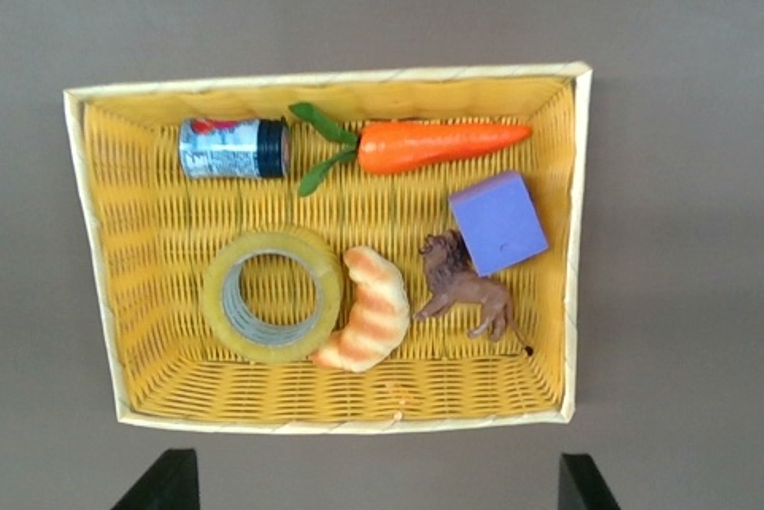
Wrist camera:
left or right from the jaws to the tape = left
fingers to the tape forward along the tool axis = 0.340 m
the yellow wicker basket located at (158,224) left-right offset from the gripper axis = left by 0.218 m
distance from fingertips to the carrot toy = 0.351 m
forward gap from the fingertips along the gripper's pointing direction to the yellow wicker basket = 0.378 m
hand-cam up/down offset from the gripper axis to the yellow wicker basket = up by 0.033 m
